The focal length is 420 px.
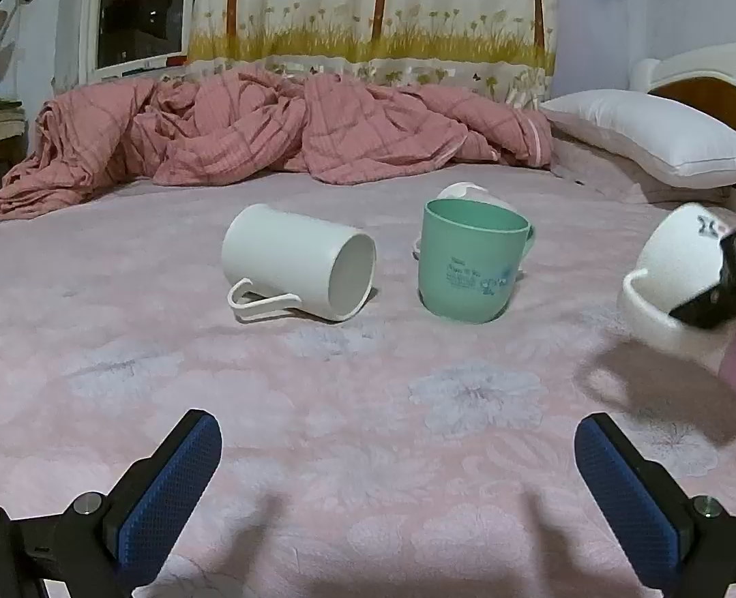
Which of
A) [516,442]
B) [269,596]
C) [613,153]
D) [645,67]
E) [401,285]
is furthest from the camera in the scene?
[645,67]

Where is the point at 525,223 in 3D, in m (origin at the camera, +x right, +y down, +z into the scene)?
(0.137, -0.066, 0.344)

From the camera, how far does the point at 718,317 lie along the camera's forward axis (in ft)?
0.472

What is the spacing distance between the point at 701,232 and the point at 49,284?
582mm

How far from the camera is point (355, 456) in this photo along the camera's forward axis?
0.642 ft

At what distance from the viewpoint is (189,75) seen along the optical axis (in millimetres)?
1108

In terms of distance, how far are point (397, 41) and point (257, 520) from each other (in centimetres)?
133.8

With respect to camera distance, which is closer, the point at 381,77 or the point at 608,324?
the point at 608,324

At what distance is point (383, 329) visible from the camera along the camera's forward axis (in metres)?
0.318

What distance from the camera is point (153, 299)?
35.6 centimetres

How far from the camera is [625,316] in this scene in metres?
0.181

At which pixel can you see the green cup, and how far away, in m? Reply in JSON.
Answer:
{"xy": [469, 263], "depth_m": 0.319}

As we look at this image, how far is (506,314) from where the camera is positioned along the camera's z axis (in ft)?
1.124

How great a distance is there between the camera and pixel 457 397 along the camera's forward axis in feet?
0.785

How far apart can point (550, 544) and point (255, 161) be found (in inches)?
36.97

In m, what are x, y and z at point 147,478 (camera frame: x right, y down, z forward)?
(-0.048, 0.038, 0.075)

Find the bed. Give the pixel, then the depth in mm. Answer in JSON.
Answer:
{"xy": [329, 403], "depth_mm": 237}

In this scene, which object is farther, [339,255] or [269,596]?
[339,255]

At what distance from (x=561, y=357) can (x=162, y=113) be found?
107.0 centimetres
